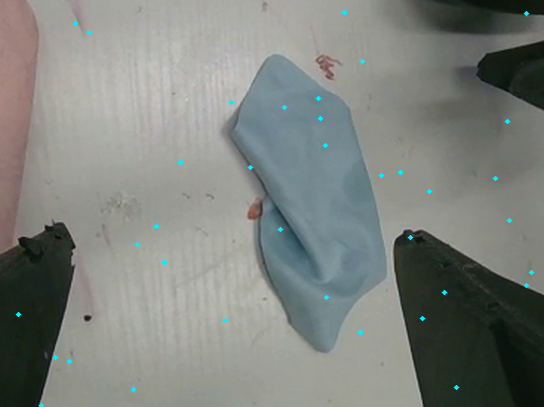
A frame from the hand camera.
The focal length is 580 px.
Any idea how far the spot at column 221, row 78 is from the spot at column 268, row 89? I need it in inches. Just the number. 1.1
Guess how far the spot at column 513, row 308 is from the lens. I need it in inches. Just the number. 3.7
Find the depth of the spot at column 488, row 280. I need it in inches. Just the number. 4.2
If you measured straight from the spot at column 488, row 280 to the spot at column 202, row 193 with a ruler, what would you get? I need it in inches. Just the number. 7.6
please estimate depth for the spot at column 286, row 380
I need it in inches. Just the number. 12.4
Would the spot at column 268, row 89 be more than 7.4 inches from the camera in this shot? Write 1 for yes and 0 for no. 1
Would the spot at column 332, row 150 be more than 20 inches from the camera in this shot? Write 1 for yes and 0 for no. 0
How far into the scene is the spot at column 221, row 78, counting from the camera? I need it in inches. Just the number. 11.4
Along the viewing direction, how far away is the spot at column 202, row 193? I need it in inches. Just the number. 11.2
